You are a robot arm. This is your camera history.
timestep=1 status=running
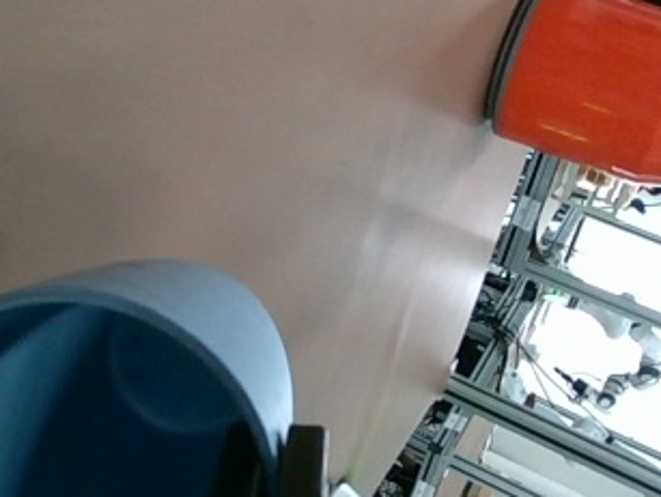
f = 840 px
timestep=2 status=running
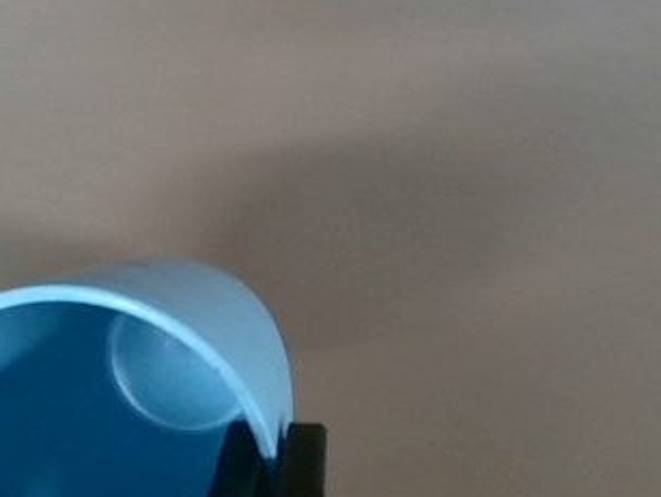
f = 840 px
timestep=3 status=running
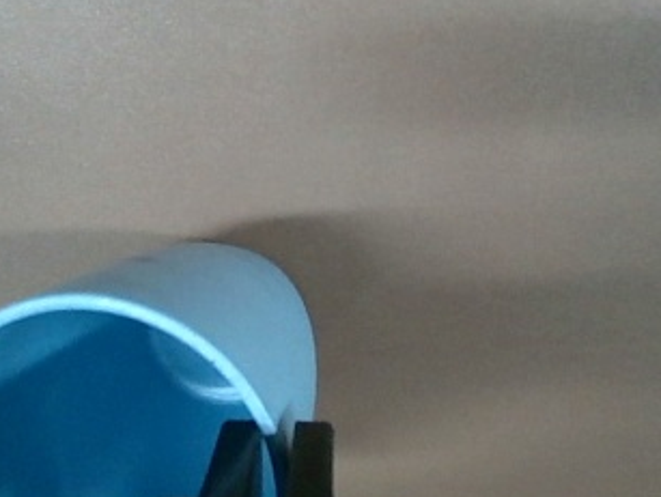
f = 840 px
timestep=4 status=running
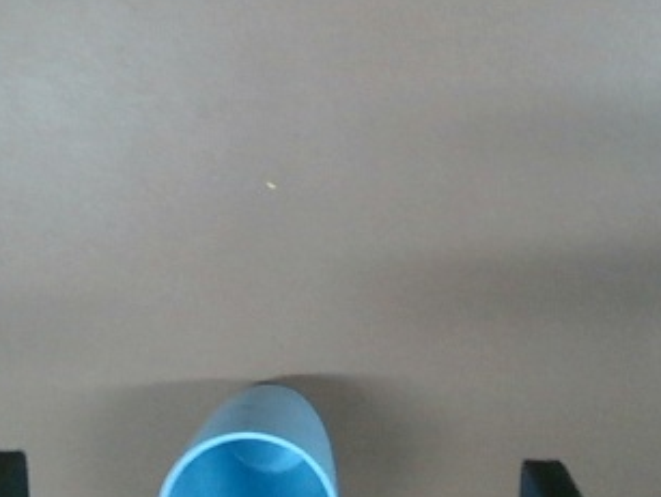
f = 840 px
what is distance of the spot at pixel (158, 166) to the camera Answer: 0.446 meters.
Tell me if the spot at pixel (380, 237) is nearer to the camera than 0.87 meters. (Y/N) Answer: Y.
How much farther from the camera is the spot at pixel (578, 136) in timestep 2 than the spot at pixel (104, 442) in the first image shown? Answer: 0.102 meters.
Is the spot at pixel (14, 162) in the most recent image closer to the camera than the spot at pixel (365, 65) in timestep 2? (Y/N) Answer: N.
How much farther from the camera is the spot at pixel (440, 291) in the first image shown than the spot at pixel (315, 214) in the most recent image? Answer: 0.630 meters.
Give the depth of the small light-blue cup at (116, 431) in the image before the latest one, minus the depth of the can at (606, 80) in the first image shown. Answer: -0.568 meters.
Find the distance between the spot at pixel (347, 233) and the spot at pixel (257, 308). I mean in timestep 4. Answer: 0.064 meters.
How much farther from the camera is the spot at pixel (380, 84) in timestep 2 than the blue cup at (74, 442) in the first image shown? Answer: 0.086 meters.
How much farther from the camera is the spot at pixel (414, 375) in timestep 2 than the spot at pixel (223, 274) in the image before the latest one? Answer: 0.137 meters.
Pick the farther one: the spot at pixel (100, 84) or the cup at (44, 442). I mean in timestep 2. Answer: The spot at pixel (100, 84).
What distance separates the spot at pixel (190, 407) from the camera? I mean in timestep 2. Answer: 0.242 meters.
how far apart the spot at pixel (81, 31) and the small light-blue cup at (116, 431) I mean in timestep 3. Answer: 0.114 meters.
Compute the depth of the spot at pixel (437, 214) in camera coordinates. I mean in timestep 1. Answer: 0.874 meters.
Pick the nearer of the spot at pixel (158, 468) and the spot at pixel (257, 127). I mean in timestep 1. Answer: The spot at pixel (158, 468).
